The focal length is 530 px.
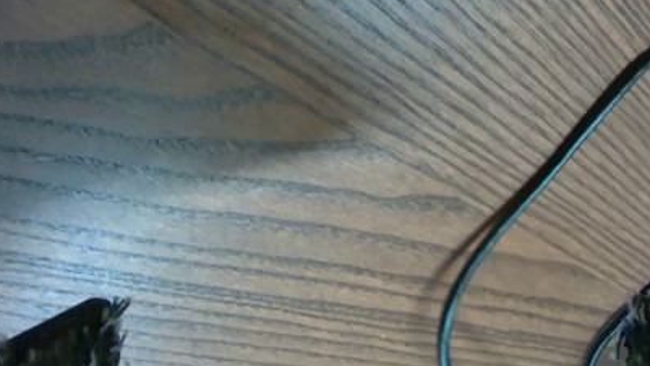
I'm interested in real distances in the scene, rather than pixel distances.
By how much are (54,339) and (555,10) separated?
154 mm

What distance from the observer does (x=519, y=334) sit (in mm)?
241

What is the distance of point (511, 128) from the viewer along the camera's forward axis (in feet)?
0.577

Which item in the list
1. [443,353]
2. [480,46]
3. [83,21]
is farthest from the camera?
[443,353]

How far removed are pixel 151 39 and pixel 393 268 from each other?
0.114 m

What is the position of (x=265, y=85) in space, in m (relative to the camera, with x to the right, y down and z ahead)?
(-0.016, -0.027, 0.145)

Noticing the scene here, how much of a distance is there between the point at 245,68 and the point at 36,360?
0.085 metres

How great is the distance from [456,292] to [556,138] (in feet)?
0.240

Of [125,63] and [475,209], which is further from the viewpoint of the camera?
[475,209]

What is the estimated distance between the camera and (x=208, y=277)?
17.4 cm

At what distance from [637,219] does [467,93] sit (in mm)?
119

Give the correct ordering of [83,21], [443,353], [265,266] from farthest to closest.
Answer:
1. [443,353]
2. [265,266]
3. [83,21]

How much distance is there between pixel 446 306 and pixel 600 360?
126 millimetres

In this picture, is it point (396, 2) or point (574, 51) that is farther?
point (574, 51)

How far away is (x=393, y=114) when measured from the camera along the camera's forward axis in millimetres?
160

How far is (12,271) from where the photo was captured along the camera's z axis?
155mm

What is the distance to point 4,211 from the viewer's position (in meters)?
0.145

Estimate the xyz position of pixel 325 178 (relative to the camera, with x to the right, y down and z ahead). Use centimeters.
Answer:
(0.0, -0.1, 16.6)

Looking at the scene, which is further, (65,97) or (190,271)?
(190,271)

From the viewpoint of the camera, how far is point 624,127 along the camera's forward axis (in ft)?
0.625

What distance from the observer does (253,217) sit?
0.167 m

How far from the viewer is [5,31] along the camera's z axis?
0.123 metres

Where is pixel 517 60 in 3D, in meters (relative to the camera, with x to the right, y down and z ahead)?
(0.062, -0.039, 0.162)
